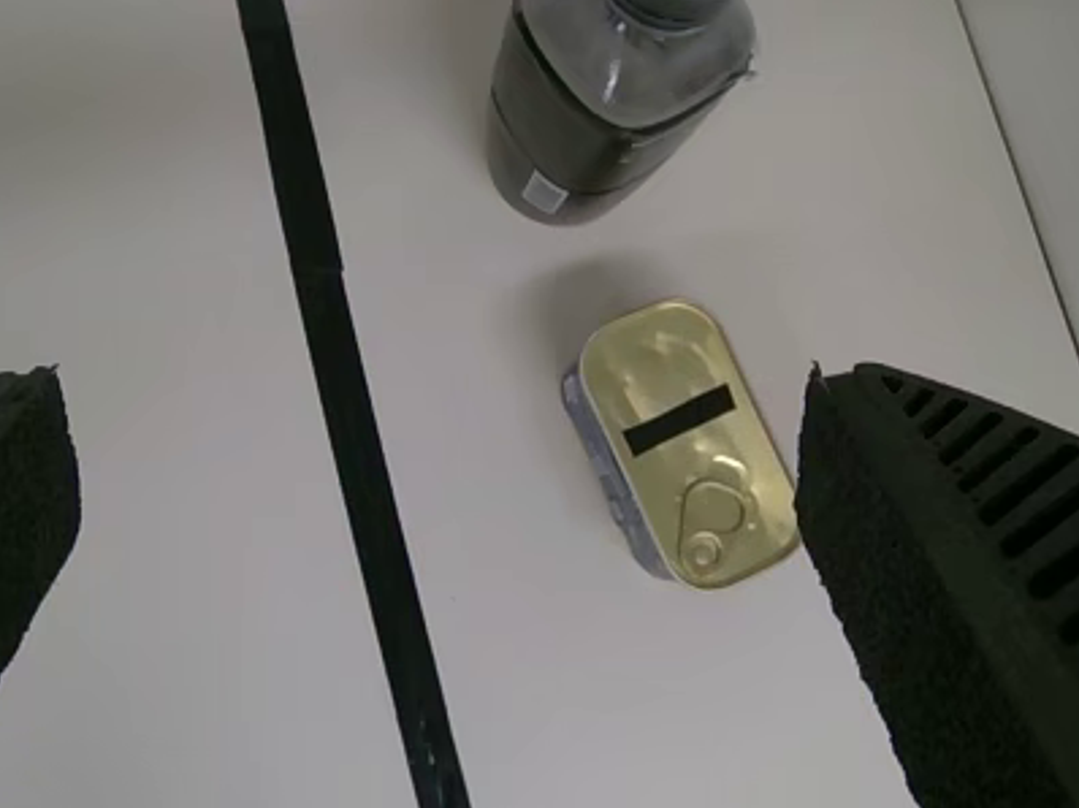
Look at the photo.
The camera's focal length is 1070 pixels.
The span of the tin seen at column 689, row 454 along its longest direction is 10.1 centimetres.
Measured across, the tin seen at column 689, row 454 comes to 6.2 centimetres.
In this image, the depth of the tin seen at column 689, row 454 is roughly 37.7 centimetres.
